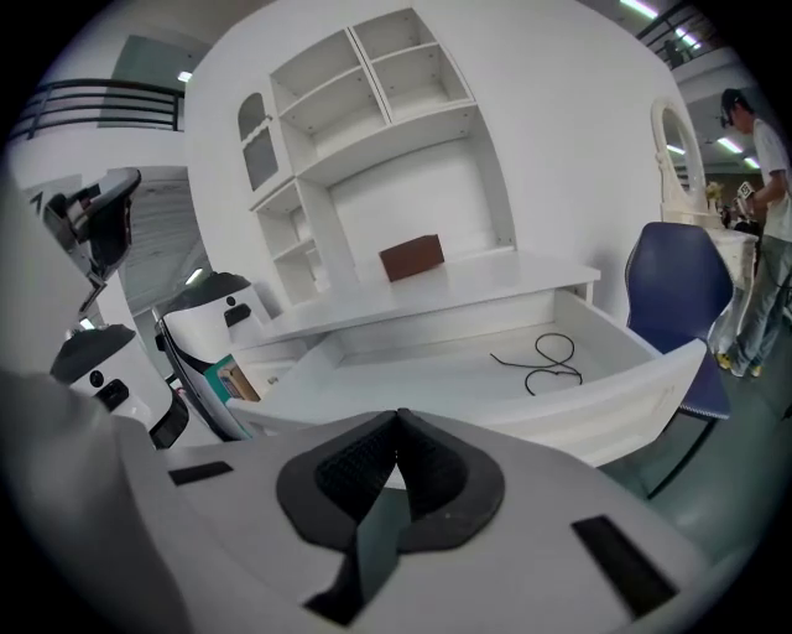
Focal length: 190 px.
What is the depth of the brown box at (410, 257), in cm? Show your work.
True size ≈ 19.4 cm
Edge pixels: (384, 267), (440, 247)
Size in the image = √((440 − 384)² + (267 − 247)²) = 59 px
Distance = focal length × true size / size in the image = 190 × 19.4 / 59 = 62.5 cm
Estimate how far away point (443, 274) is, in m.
0.481
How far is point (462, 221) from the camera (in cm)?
73.3
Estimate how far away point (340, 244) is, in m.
0.813
